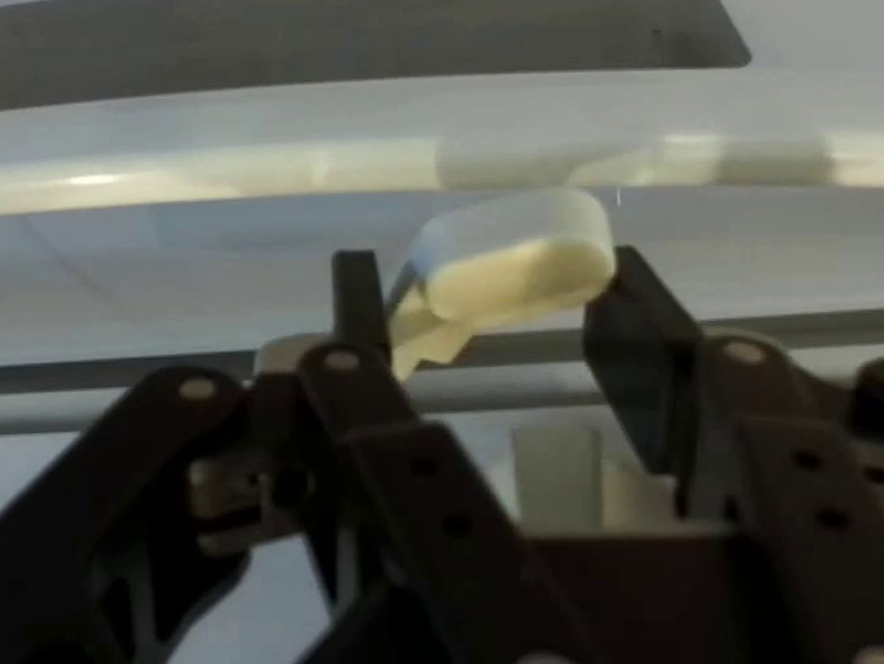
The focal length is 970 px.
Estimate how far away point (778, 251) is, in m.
0.220
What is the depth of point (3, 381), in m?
0.238
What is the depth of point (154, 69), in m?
0.380
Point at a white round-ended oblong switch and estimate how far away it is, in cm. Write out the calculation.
Pixel: (516, 254)
Endpoints: (463, 209), (512, 323)
Size in pixels = √((512 − 463)² + (323 − 209)²) = 124 px
Physical size ≈ 2.1 cm
Distance = focal length × physical size / size in pixels = 970 × 2.1 / 124 = 16.4 cm
